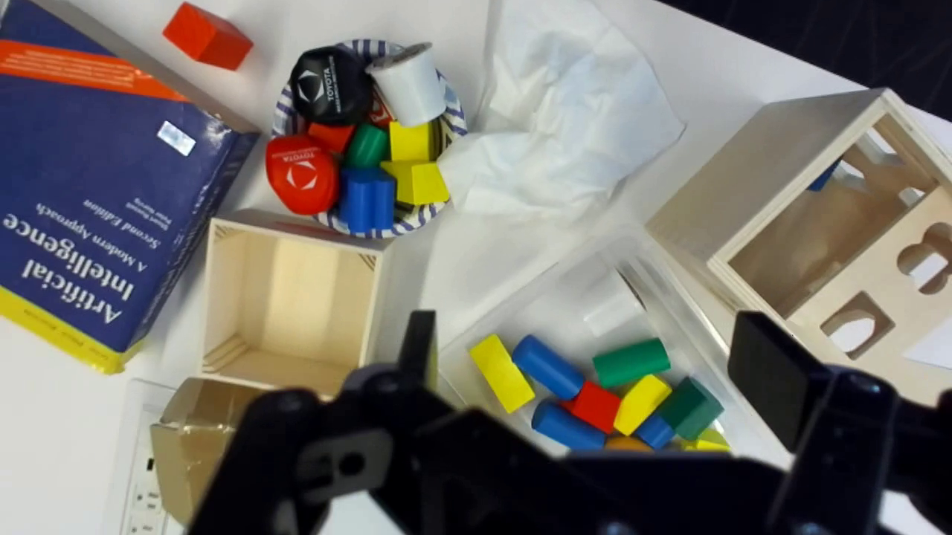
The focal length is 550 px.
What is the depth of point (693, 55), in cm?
43.4
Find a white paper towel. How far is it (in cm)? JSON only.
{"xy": [576, 121], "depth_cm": 41.0}
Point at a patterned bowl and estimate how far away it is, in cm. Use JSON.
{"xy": [411, 216], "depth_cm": 42.3}
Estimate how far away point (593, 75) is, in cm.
42.2
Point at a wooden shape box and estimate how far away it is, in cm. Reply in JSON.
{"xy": [295, 277], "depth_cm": 46.6}
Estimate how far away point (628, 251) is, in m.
0.46
